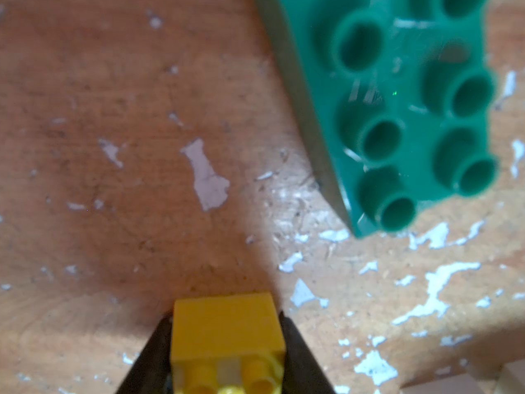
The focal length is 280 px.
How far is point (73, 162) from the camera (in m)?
0.07
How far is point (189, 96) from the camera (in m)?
0.07
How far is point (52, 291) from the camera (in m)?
0.08
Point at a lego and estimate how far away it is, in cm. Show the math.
Position in the image: (227, 338)
Endpoints: (170, 360), (283, 360)
Span in pixels = 283 - 170 = 113 px
True span ≈ 3.1 cm
Depth = focal length · true span / span in pixels = 280 · 3.1 / 113 = 7.7 cm
